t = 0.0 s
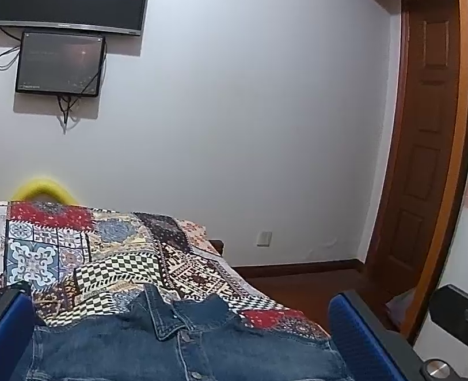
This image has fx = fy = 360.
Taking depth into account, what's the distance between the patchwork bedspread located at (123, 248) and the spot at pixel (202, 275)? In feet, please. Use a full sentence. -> Measured point to point, the patchwork bedspread located at (123, 248) and the spot at pixel (202, 275) are 0.7 feet apart.
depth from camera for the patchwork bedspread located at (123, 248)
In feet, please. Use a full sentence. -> Seen from the camera, the patchwork bedspread located at (123, 248) lies at a depth of 2.7 feet.
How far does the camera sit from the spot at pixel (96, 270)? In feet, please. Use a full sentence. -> The distance from the camera to the spot at pixel (96, 270) is 2.3 feet.
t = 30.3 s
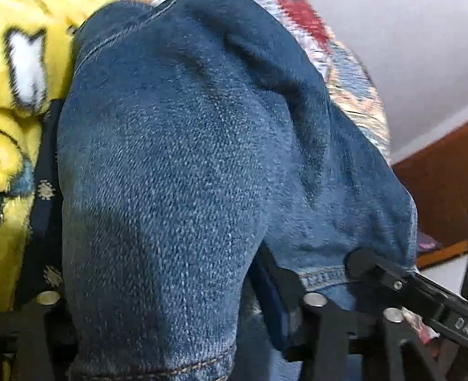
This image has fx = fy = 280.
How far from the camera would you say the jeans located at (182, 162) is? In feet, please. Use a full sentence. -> From the lens, the jeans located at (182, 162) are about 0.3 feet away.
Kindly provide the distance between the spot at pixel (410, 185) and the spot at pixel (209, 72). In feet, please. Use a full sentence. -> The straight-line distance between the spot at pixel (410, 185) and the spot at pixel (209, 72) is 7.6 feet.
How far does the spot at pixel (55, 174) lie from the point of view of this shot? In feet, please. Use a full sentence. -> The camera is separated from the spot at pixel (55, 174) by 0.4 feet.
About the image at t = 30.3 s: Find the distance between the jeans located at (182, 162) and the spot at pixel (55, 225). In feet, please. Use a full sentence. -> Measured point to point, the jeans located at (182, 162) and the spot at pixel (55, 225) are 0.3 feet apart.
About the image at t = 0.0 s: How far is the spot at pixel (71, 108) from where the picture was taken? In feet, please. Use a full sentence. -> The distance from the camera to the spot at pixel (71, 108) comes out to 4.9 feet.
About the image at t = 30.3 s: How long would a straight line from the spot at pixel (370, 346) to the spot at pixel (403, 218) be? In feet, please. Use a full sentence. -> The Euclidean distance from the spot at pixel (370, 346) to the spot at pixel (403, 218) measures 0.4 feet.
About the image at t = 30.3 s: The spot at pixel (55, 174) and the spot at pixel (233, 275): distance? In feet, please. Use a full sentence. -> Taking depth into account, the spot at pixel (55, 174) and the spot at pixel (233, 275) are 0.3 feet apart.
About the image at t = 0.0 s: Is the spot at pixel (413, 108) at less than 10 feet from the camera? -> Yes
